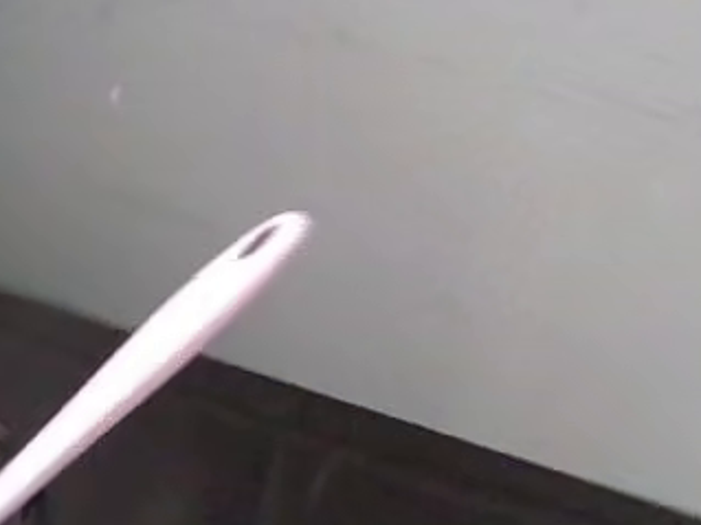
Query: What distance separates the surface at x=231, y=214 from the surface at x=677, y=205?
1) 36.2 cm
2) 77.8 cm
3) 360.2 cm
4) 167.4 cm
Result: 1)
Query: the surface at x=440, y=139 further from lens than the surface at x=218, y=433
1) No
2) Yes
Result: 2)
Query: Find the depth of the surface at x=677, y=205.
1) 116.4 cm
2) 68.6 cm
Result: 2)
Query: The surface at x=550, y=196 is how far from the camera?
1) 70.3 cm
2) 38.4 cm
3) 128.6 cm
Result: 1)
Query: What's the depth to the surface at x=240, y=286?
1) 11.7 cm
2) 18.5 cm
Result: 2)
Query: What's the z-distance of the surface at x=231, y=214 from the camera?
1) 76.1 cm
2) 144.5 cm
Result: 1)
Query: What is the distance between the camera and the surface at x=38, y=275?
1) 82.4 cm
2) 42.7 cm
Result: 1)
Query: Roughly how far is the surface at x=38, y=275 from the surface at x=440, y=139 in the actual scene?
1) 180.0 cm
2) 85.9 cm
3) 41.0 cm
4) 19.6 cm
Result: 3)
